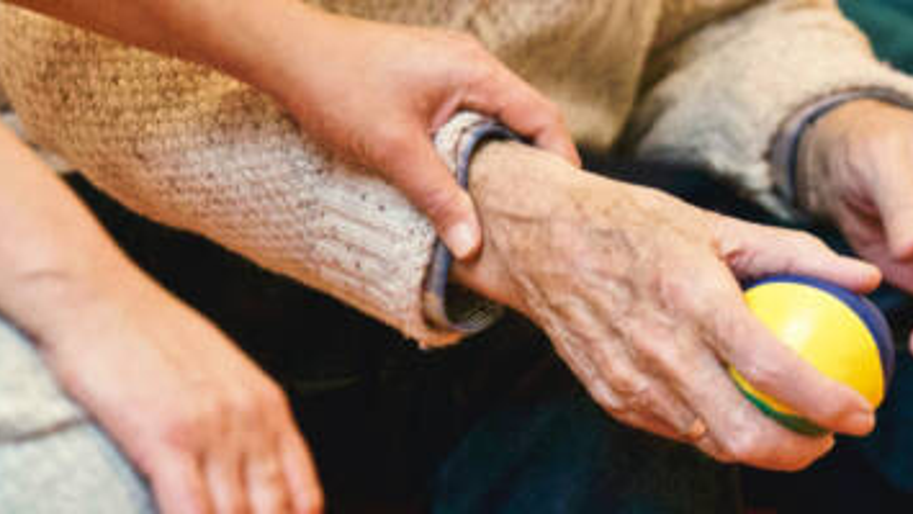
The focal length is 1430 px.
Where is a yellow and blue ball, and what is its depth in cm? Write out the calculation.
Position in the image: (821, 337)
Edges: (749, 286), (885, 386)
Size in pixels = √((885 − 749)² + (386 − 286)²) = 169 px
True size ≈ 6.3 cm
Distance = focal length × true size ÷ size in pixels = 1430 × 6.3 ÷ 169 = 53.3 cm
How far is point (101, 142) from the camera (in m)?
0.615
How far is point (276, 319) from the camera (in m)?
0.663
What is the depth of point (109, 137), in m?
0.611
